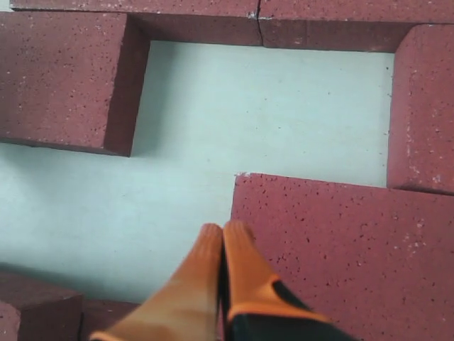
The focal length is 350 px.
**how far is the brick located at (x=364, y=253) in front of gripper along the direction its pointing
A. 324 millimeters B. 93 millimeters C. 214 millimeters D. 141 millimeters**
B. 93 millimeters

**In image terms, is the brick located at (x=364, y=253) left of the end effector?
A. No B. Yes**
A. No

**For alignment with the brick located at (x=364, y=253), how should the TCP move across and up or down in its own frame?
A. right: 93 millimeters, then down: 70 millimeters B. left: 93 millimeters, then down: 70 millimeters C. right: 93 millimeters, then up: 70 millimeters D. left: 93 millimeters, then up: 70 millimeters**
A. right: 93 millimeters, then down: 70 millimeters

